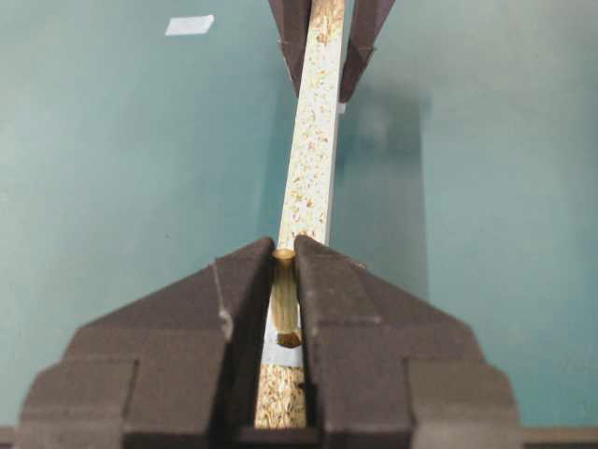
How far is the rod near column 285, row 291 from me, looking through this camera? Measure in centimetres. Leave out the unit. 15.5
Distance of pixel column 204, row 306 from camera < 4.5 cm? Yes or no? No.
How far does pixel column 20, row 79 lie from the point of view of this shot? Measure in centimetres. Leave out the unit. 38.1
